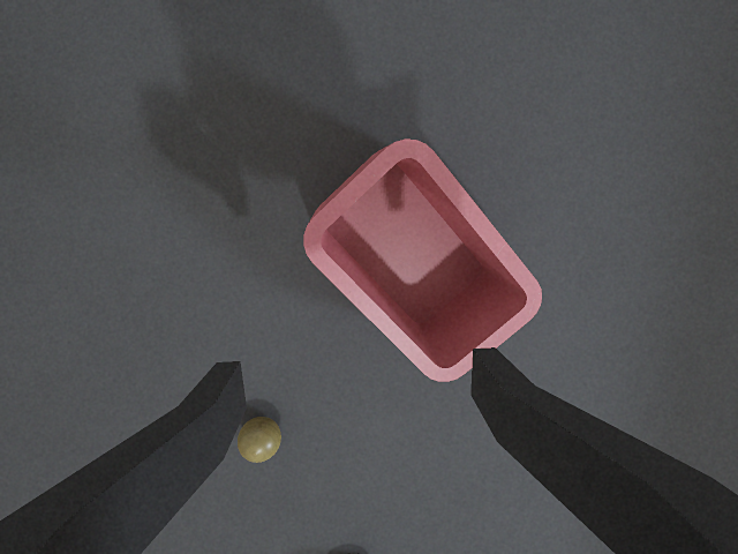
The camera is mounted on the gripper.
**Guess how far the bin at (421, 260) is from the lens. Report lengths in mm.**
235 mm.

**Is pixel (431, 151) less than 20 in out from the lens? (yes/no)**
Yes

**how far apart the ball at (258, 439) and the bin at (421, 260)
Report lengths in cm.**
It's about 15.6 cm.

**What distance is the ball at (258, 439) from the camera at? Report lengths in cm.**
The ball at (258, 439) sits about 23.6 cm away.

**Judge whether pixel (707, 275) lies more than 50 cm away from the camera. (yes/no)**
No

